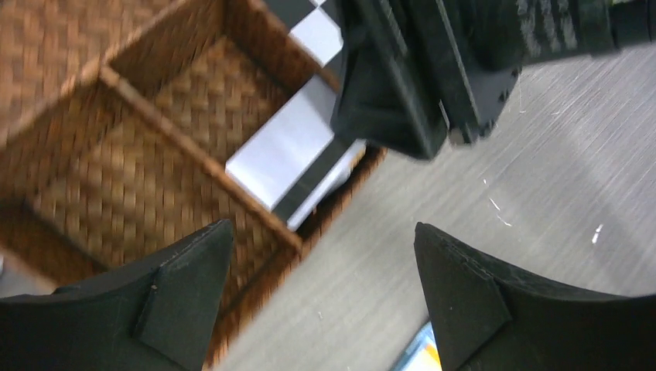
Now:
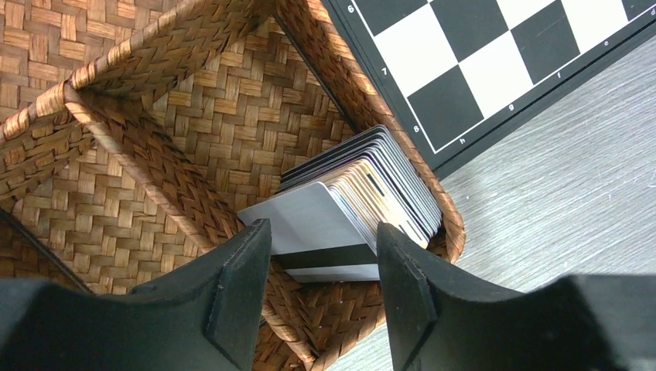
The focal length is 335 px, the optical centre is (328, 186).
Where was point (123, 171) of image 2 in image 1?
[125, 160]
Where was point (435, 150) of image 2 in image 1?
hidden
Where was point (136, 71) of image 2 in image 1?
[138, 62]
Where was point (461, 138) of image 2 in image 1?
hidden
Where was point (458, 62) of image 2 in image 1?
hidden
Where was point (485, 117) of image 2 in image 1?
hidden
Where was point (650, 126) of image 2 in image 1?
hidden
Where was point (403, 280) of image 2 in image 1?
on the gripper
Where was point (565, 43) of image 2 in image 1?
hidden
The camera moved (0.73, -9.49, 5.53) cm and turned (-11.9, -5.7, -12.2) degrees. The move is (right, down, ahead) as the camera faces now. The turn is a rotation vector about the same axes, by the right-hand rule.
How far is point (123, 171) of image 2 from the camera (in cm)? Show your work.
Same point in image 1: (125, 160)
Lens distortion: small
Without the rotation = (125, 160) rotated by (11.9, 5.7, 12.2) degrees = (176, 52)
Parallax in y = 52 − 171 = -119 px
Pixels from centre = 52 − 186 = -134 px
Depth = (focal length × move down − pixels from centre × move ahead) / parallax = (335 × (-9.49) − (-134) × 5.53) / (-119) = (-3179.15 − (-741.02)) / (-119) = -2438.13 / (-119) = 20.5 cm
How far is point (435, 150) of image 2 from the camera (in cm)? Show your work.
Same point in image 1: hidden, so can't triangulate
Depth ≈ 18.7 cm
